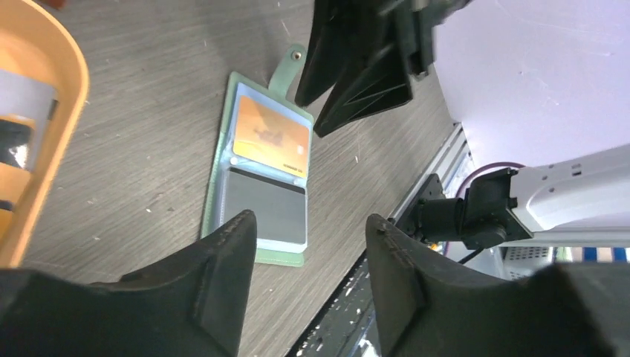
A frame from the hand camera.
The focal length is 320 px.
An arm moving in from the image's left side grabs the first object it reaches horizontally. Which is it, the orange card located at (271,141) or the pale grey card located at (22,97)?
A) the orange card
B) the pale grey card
B) the pale grey card
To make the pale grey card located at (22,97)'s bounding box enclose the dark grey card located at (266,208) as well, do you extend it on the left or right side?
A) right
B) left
A) right
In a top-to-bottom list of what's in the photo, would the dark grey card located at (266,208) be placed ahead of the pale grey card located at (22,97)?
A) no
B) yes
A) no
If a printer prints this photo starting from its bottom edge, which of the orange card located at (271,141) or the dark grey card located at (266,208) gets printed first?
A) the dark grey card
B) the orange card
A) the dark grey card
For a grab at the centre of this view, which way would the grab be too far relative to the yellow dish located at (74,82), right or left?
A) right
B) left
A) right
